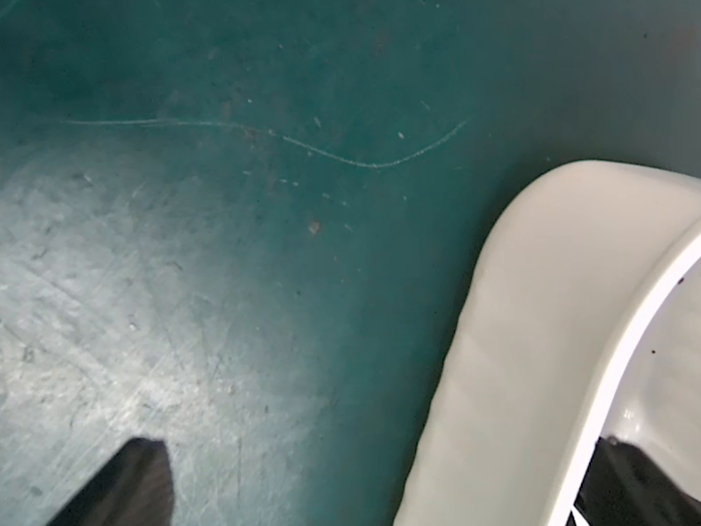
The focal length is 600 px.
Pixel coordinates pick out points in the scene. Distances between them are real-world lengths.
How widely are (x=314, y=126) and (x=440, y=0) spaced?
1.86 inches

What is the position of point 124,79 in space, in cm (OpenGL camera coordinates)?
(-4.8, 3.7, -12.7)

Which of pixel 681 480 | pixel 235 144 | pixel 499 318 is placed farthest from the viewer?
pixel 681 480

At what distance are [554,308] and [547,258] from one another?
15mm

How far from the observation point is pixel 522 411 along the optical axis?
168mm

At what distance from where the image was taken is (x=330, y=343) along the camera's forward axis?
0.186 metres

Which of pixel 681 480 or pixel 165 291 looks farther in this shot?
pixel 681 480

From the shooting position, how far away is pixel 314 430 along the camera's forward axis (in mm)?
198

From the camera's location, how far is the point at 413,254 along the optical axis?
0.609 ft

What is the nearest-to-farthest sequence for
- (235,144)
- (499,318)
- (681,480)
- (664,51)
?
1. (235,144)
2. (499,318)
3. (664,51)
4. (681,480)

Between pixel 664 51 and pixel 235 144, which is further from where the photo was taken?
pixel 664 51

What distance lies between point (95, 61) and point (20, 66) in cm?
1.3

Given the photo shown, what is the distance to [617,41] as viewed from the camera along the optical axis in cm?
18.7

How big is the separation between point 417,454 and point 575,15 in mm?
150

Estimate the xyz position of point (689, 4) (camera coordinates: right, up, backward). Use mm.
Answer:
(122, 86, -195)

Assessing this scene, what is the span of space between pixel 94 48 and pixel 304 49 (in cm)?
4.7

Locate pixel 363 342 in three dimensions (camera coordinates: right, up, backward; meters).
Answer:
(0.005, -0.021, -0.192)

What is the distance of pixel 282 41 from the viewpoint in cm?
13.8

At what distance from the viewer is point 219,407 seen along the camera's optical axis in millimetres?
178

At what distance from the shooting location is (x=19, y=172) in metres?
0.127

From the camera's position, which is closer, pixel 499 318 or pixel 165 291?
pixel 165 291

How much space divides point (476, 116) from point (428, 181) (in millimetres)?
23

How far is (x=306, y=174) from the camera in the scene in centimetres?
15.7
